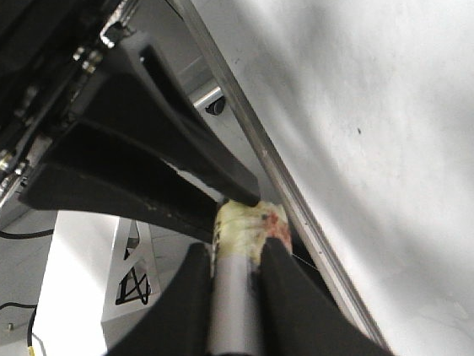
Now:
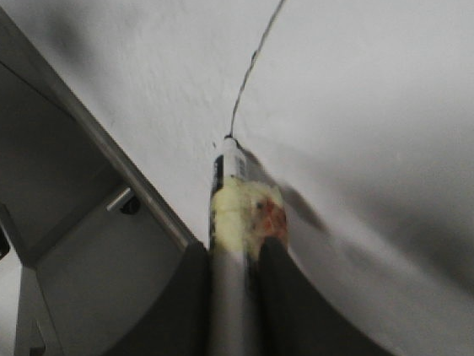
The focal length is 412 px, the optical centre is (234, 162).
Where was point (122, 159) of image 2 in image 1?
[242, 105]
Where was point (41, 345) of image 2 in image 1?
[137, 237]
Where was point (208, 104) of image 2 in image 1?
[366, 91]
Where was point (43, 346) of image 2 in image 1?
[138, 238]
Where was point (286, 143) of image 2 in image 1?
[462, 173]
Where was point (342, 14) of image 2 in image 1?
out of view
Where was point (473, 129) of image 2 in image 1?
out of view
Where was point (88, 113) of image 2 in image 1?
[212, 44]
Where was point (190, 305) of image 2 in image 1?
on the gripper
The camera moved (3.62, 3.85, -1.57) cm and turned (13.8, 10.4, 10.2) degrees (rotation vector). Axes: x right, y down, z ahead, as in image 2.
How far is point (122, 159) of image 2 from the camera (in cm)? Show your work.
Same point in image 1: (242, 105)
Lens distortion: small
With the camera's turn undone = (242, 105) rotated by (-13.8, -10.4, -10.2) degrees = (165, 211)
Disparity in y = 211 − 159 = 52 px
Pixels from centre = 211 − 162 = 49 px
Depth = (focal length × move down − pixels from centre × move ahead) / disparity = (412 × 3.85 − 49 × (-1.57)) / 52 = (1586.2 − (-76.93)) / 52 = 1663.13 / 52 = 32.0 cm
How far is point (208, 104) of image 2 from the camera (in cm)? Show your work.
Same point in image 1: (366, 91)
Lens distortion: small
With the camera's turn undone = (366, 91) rotated by (-13.8, -10.4, -10.2) degrees = (281, 177)
Disparity in x = 281 − 208 = 73 px
Pixels from centre = 281 − 234 = 47 px
Depth = (focal length × move right − pixels from centre × move ahead) / disparity = (412 × 3.62 − 47 × (-1.57)) / 73 = (1491.44 − (-73.79)) / 73 = 1565.23 / 73 = 21.4 cm
